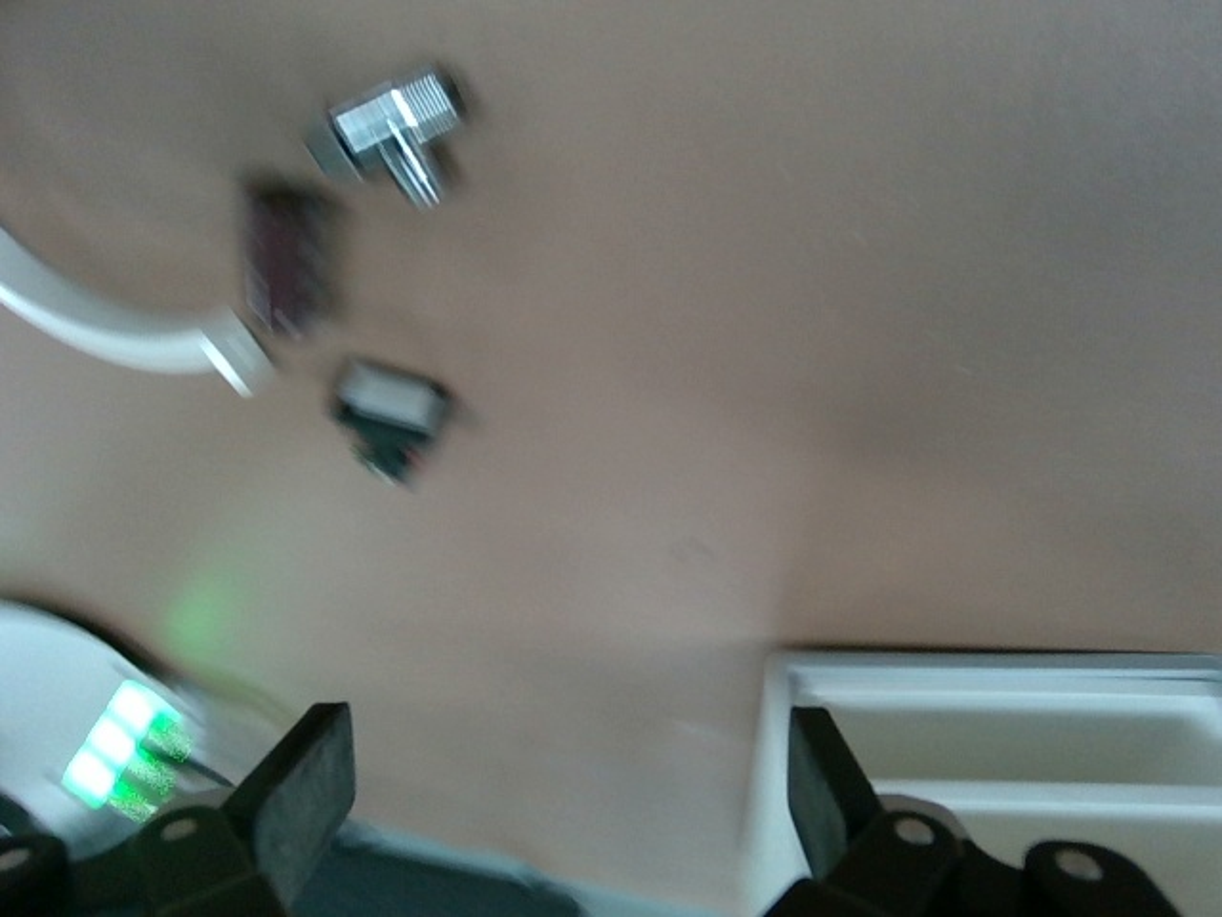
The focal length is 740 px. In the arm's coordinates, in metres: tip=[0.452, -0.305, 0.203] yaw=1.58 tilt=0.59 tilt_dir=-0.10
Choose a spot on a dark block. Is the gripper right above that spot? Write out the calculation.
Dark block: pixel (289, 256)
Where the gripper would land: (625, 309)
Error right in the image ≈ -0.136 m
Error up in the image ≈ 0.032 m
Image right, in the arm's axes = (cos(yaw), sin(yaw)) = (cos(1.58), sin(1.58)) = (-0.009, 1.000)
Image up, in the arm's axes = (-sin(yaw), cos(yaw)) = (-1.000, -0.009)
Move = error right * image right + error up * image up = -0.136 * (-0.009, 1.000) + 0.032 * (-1.000, -0.009) = (-0.031, -0.136) m
New position = tip + move = (0.452, -0.305) + (-0.031, -0.136) = (0.421, -0.441) m
Distance to move = sqrt((-0.031)^2 + (-0.136)^2) = 0.139 m
Lined up (within 0.02 m)? 0.139 >= 0.02, so no
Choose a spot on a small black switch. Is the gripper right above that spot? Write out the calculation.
Small black switch: pixel (390, 411)
Where the gripper would land: (625, 309)
Error right in the image ≈ -0.109 m
Error up in the image ≈ -0.044 m
Image right, in the arm's axes = (cos(yaw), sin(yaw)) = (cos(1.58), sin(1.58)) = (-0.009, 1.000)
Image up, in the arm's axes = (-sin(yaw), cos(yaw)) = (-1.000, -0.009)
Move = error right * image right + error up * image up = -0.109 * (-0.009, 1.000) + (-0.044) * (-1.000, -0.009) = (0.045, -0.109) m
New position = tip + move = (0.452, -0.305) + (0.045, -0.109) = (0.497, -0.414) m
Distance to move = sqrt(0.045^2 + (-0.109)^2) = 0.118 m
Lined up (within 0.02 m)? 0.118 >= 0.02, so no
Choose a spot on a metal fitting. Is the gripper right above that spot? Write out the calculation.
Metal fitting: pixel (390, 136)
Where the gripper would land: (625, 309)
Error right in the image ≈ -0.084 m
Error up in the image ≈ 0.078 m
Image right, in the arm's axes = (cos(yaw), sin(yaw)) = (cos(1.58), sin(1.58)) = (-0.009, 1.000)
Image up, in the arm's axes = (-sin(yaw), cos(yaw)) = (-1.000, -0.009)
Move = error right * image right + error up * image up = -0.084 * (-0.009, 1.000) + 0.078 * (-1.000, -0.009) = (-0.077, -0.085) m
New position = tip + move = (0.452, -0.305) + (-0.077, -0.085) = (0.375, -0.390) m
Distance to move = sqrt((-0.077)^2 + (-0.085)^2) = 0.115 m
Lined up (within 0.02 m)? 0.115 >= 0.02, so no
